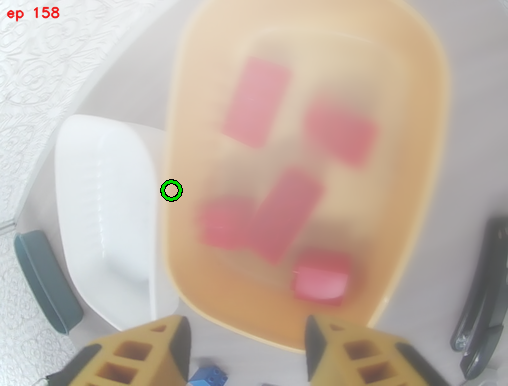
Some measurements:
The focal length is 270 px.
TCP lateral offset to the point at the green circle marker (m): left: 0.057
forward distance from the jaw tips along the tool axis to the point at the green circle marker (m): 0.104
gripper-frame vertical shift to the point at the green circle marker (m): up: 0.006
